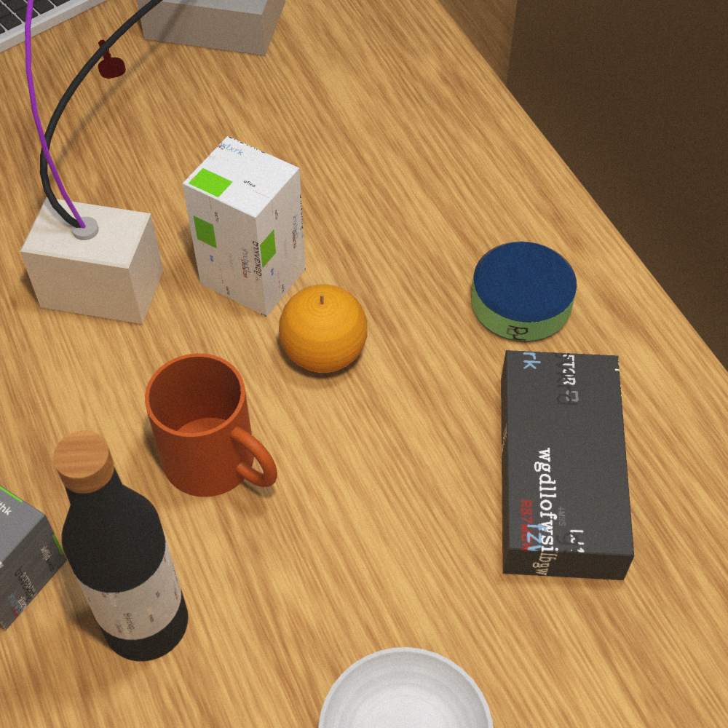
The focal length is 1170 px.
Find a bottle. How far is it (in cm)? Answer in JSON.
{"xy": [119, 552], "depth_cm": 68.5}
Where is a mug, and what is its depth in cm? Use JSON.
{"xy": [201, 408], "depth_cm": 90.3}
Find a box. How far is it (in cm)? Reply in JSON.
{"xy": [564, 467], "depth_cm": 84.8}
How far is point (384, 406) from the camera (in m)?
0.927
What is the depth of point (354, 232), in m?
1.031
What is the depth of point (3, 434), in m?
0.911
